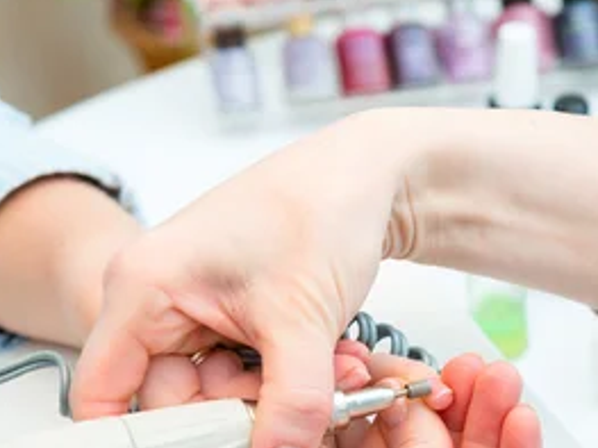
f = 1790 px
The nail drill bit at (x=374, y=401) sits 48.1 cm from the camera.
